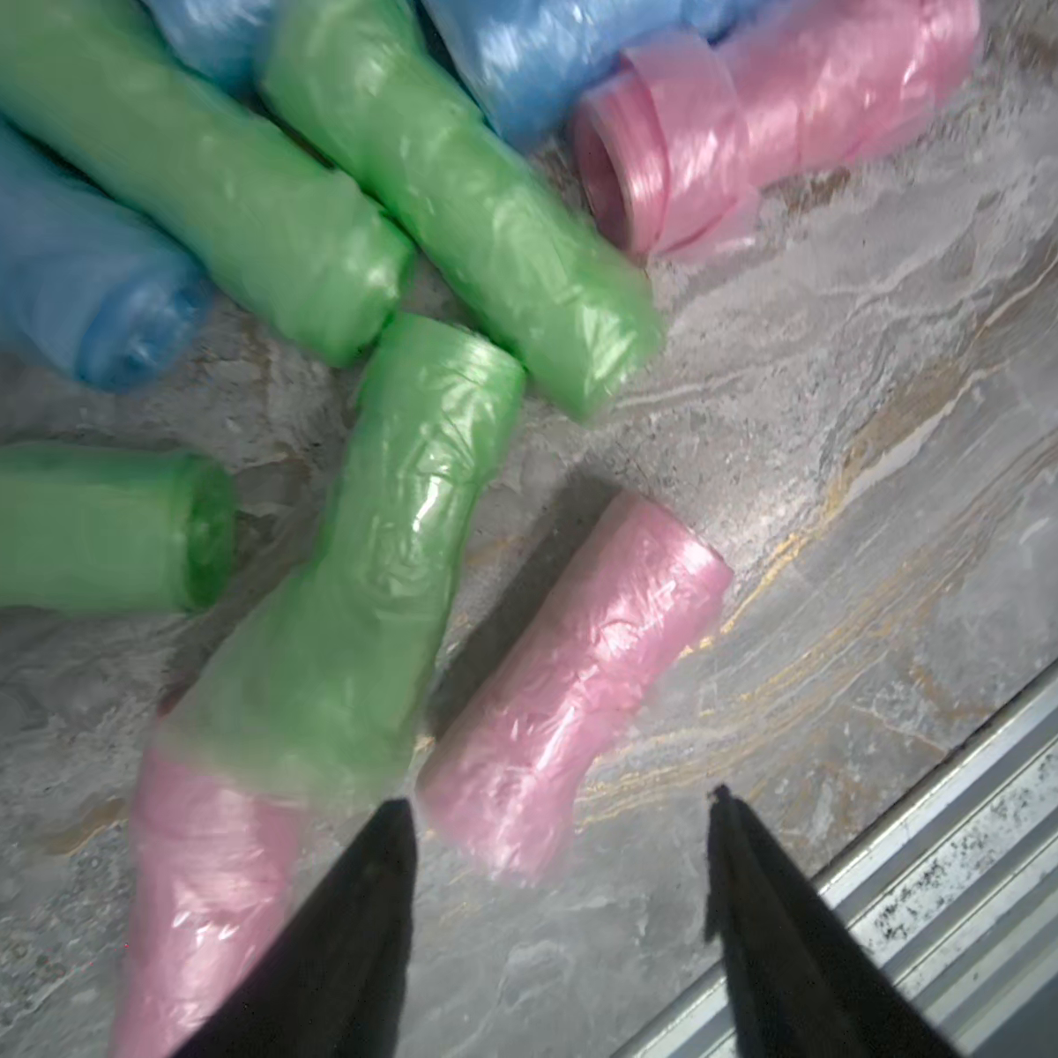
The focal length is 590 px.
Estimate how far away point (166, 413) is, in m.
0.163
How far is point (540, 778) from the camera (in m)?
0.155
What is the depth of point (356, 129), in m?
0.135
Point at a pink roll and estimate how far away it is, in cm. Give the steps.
Location: (629, 607)
Opposite edges: (463, 847), (690, 532)
Size in pixels = √((690 − 463)² + (847 − 532)²) = 388 px
Actual size ≈ 9.7 cm
Distance from the camera = focal length × actual size / size in pixels = 590 × 9.7 / 388 = 14.8 cm
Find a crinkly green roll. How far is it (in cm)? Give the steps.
Location: (294, 714)
Opposite edges: (258, 792), (506, 353)
Size in pixels = √((506 − 258)² + (792 − 353)²) = 504 px
Actual size ≈ 11.5 cm
Distance from the camera = focal length × actual size / size in pixels = 590 × 11.5 / 504 = 13.5 cm
